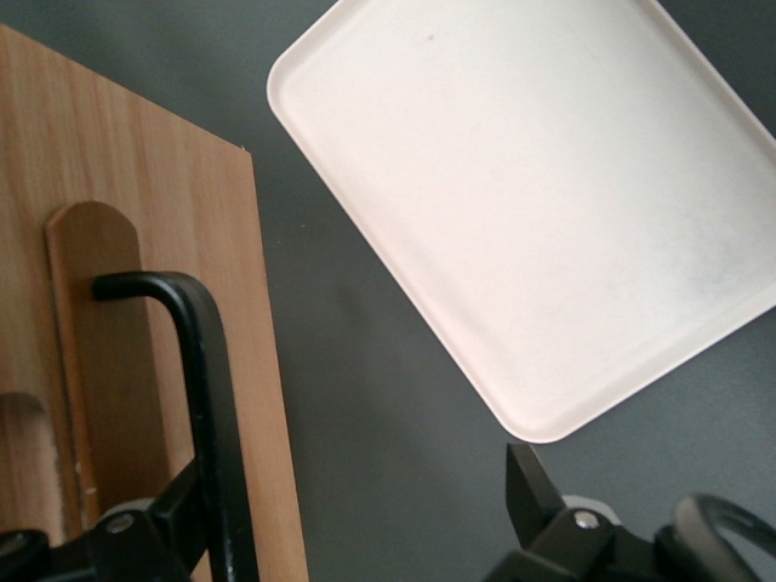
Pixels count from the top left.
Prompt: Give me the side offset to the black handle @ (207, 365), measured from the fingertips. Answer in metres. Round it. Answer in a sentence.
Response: It comes to 0.04 m to the left.

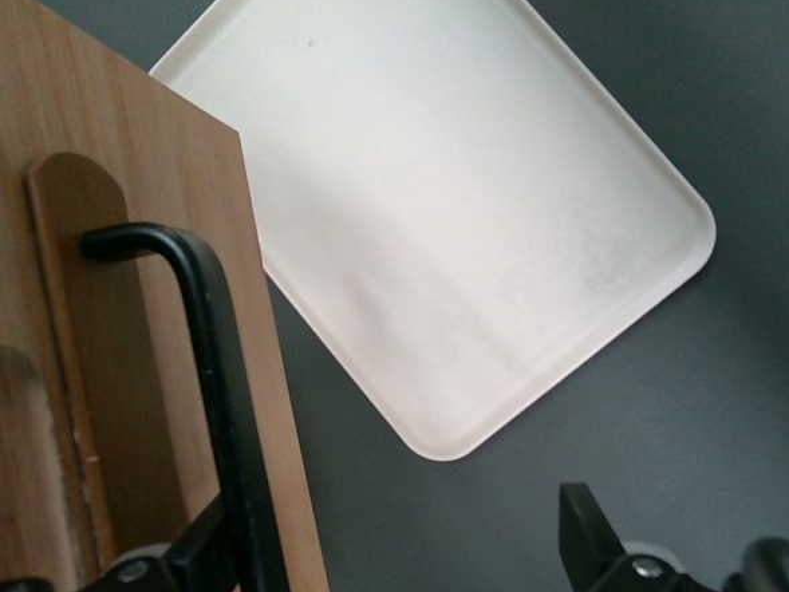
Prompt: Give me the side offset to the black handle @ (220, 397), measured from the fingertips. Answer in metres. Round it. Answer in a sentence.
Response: It comes to 0.04 m to the left.

